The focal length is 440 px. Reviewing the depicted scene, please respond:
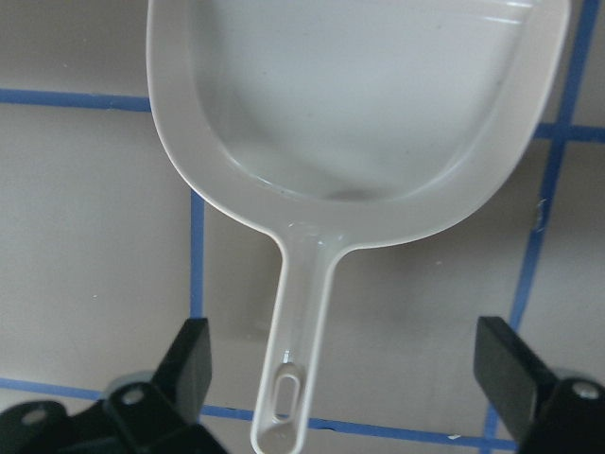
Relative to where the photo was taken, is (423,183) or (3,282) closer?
(423,183)

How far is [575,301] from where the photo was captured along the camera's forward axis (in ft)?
1.040

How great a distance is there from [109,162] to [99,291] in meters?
0.102

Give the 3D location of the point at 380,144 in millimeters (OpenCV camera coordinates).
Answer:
(47, -54, 295)

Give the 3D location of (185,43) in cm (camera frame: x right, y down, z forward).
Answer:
(-7.7, -11.3, 27.4)

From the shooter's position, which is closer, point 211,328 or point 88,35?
point 88,35

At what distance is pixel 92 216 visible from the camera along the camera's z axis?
1.071 ft

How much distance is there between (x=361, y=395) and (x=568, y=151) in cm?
23.2

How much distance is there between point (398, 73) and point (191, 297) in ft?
0.718

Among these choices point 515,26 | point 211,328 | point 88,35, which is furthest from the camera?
point 211,328

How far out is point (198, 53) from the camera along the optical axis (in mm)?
278

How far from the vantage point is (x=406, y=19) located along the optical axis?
276 millimetres

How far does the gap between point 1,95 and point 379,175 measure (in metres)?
0.269

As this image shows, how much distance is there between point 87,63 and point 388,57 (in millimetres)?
201

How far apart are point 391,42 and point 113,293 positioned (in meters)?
0.271

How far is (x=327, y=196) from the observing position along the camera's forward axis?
0.307 m

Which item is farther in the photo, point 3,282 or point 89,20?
point 3,282

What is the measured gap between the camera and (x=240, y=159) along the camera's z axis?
0.301 metres

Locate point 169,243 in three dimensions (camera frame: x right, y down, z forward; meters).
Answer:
(-0.104, 0.014, 0.328)

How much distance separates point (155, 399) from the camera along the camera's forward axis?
0.310 feet

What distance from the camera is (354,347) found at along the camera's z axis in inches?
13.34

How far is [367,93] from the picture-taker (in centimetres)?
28.8

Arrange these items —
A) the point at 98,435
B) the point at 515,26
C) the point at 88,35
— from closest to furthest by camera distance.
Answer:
the point at 98,435, the point at 515,26, the point at 88,35
